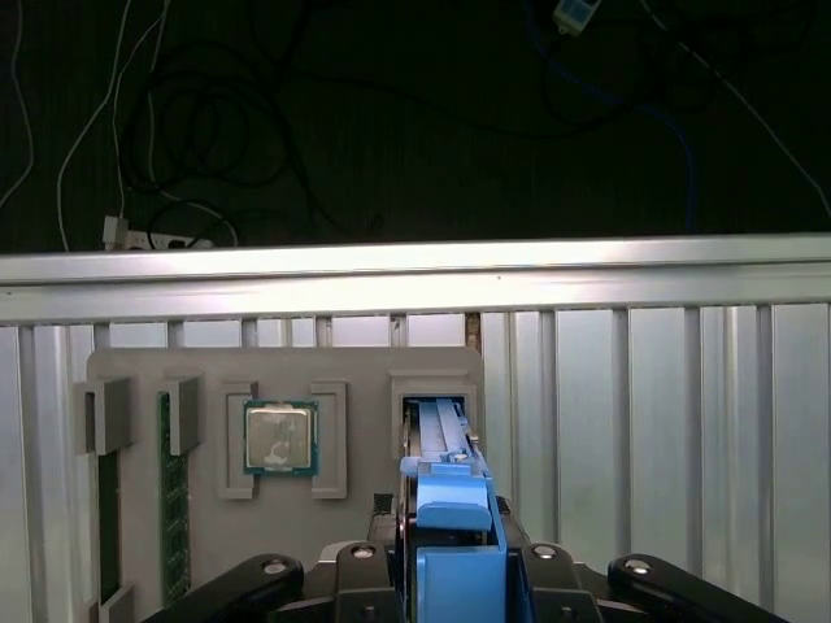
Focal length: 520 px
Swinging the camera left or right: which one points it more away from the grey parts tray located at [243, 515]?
right
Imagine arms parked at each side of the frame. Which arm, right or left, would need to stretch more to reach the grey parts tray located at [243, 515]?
right
